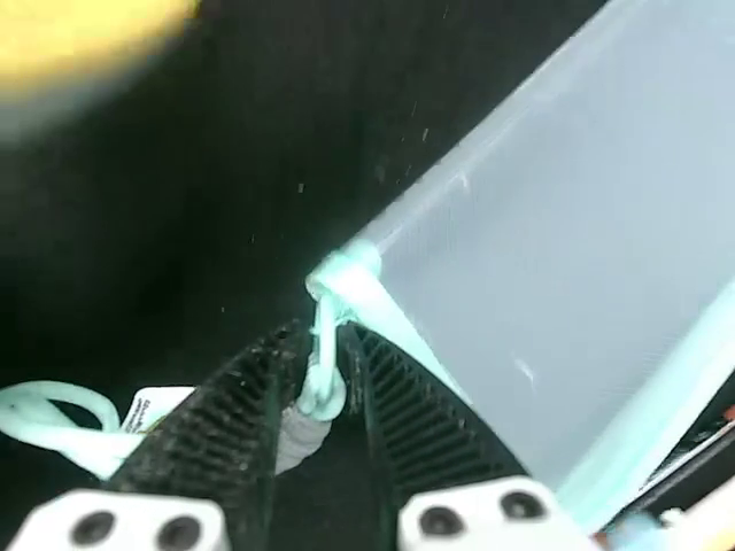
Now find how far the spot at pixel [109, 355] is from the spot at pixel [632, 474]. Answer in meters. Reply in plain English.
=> As the crow flies, the spot at pixel [632, 474] to the spot at pixel [109, 355] is 0.188m.
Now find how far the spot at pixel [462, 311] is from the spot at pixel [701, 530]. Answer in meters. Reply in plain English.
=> As the crow flies, the spot at pixel [701, 530] to the spot at pixel [462, 311] is 0.138m.
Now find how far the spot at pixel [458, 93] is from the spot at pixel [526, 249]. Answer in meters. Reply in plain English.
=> As the crow flies, the spot at pixel [526, 249] to the spot at pixel [458, 93] is 0.061m.
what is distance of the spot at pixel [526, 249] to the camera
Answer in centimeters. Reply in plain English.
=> The spot at pixel [526, 249] lies at roughly 18.5cm from the camera.
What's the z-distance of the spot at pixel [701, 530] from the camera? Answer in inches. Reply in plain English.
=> Relative to the camera, the spot at pixel [701, 530] sits at a depth of 8.2in.
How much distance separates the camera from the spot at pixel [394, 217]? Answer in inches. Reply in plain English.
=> Seen from the camera, the spot at pixel [394, 217] lies at a depth of 7.4in.
